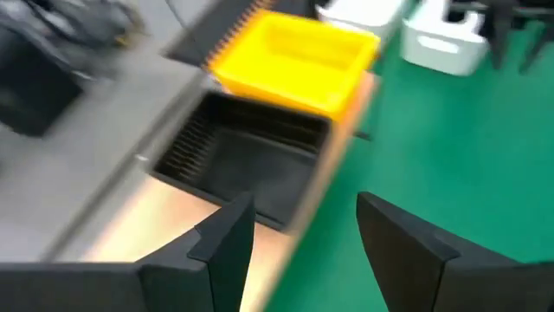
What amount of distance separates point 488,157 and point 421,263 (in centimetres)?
47.4

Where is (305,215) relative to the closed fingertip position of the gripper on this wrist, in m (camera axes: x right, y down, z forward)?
(0.017, 0.039, 0.180)

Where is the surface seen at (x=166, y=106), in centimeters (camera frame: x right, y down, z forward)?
(-74.3, -34.6, 184.4)

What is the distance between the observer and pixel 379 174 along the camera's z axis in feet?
1.489

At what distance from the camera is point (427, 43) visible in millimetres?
500

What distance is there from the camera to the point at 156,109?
1.847 metres

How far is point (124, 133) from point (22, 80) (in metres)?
0.698

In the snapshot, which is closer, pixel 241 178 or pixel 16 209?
pixel 241 178

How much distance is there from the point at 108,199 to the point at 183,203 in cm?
150.4

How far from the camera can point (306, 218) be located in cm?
29.1

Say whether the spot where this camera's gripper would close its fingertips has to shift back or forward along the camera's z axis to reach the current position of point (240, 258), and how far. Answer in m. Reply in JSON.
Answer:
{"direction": "back", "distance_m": 0.024}

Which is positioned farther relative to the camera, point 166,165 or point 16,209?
point 16,209

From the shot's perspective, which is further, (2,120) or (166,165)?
(2,120)

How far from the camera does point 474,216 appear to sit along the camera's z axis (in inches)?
15.51

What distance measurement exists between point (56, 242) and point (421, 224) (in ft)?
6.271

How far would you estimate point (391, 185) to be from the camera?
0.439 m

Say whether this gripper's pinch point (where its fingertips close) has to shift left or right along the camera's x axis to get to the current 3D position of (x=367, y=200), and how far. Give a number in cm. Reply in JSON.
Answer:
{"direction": "right", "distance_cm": 2.0}

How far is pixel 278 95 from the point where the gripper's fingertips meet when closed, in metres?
0.190

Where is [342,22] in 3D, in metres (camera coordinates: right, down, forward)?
(0.124, -0.268, 0.547)

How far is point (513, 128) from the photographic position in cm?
45.1

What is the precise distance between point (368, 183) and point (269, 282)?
0.253 metres

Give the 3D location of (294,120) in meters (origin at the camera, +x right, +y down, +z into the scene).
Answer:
(0.016, -0.040, 0.296)

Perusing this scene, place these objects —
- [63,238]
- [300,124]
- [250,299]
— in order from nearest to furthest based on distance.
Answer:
[250,299] < [300,124] < [63,238]

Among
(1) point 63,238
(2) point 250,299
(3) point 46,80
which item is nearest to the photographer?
(2) point 250,299

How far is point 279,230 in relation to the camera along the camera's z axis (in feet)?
0.851

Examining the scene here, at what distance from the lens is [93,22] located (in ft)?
7.300

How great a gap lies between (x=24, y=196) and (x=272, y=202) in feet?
6.810
